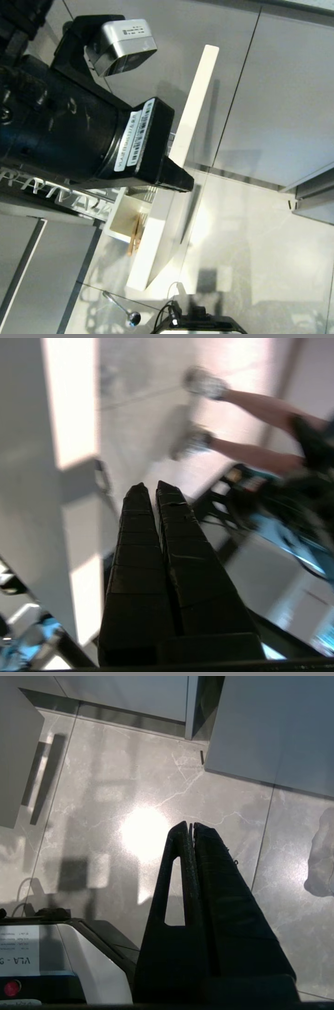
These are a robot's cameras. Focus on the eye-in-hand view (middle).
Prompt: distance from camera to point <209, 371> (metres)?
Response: 1.57 metres

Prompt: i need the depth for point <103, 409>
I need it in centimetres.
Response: 114 centimetres

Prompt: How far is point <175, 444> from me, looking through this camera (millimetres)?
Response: 1631 millimetres

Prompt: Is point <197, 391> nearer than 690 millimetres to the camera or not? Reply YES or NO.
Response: NO

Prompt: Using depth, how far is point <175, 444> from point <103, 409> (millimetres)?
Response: 569 millimetres

